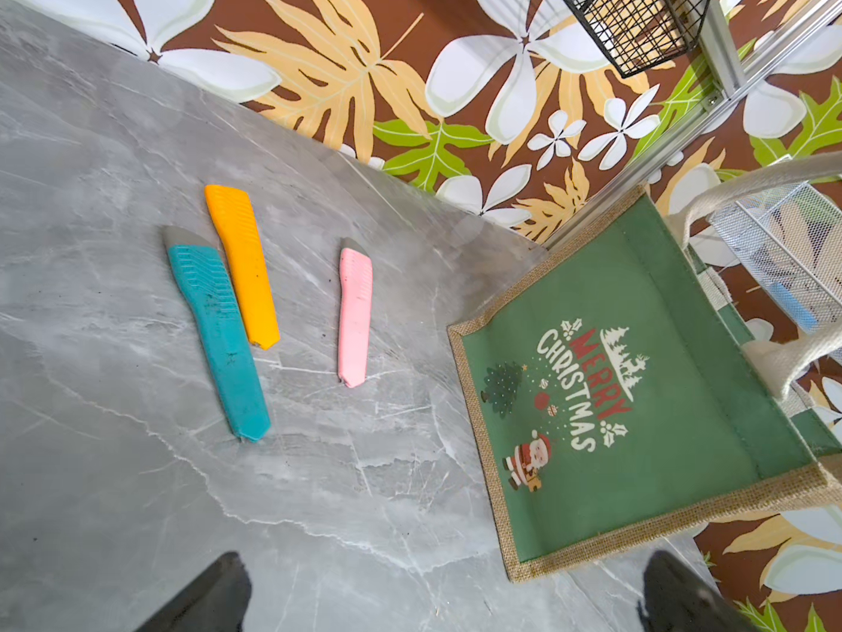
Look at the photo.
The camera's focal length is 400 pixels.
- A tight bounding box around the pink plastic art knife near (356, 272) must grow to also include the teal knife near (197, 261). Which side edge has to be pushed outward, the left or right one?
- left
- Which way, left or right in the camera's view, would the pink plastic art knife near (356, 272) move if kicked on the side turned away from the teal knife near (197, 261)?
- left
